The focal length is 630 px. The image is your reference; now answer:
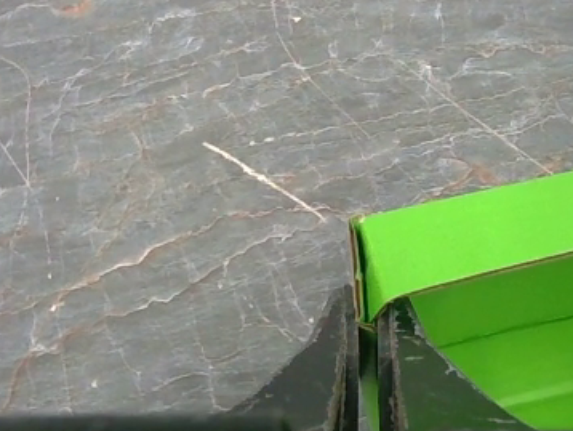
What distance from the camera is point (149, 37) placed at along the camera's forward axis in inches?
12.78

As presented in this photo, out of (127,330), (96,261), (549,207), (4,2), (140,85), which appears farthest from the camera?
(4,2)

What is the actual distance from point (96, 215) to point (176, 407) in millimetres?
92

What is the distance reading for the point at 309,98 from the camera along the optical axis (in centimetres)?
27.8

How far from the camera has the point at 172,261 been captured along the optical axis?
241 millimetres

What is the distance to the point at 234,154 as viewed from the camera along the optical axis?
0.266 meters

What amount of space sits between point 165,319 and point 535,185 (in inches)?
5.62

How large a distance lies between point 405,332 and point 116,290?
5.87 inches

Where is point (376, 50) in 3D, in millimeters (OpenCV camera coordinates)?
(42, -76, 289)

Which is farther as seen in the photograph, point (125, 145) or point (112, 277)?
point (125, 145)

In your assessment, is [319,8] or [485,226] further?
[319,8]

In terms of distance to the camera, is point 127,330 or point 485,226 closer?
point 485,226

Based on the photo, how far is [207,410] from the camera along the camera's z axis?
0.666 ft

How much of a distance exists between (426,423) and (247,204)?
182 millimetres

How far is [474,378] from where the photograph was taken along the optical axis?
0.601 feet

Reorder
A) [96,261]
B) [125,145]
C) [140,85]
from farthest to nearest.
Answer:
1. [140,85]
2. [125,145]
3. [96,261]

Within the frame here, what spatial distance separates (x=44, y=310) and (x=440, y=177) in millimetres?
154

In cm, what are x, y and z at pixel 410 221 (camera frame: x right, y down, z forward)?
(2.6, 0.1, 12.9)

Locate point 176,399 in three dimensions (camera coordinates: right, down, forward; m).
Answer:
(-0.035, 0.059, 0.208)

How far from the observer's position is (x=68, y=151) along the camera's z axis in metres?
0.287

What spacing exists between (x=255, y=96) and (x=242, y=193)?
54 mm

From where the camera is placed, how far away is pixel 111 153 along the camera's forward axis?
281mm

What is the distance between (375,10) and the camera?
30.6cm
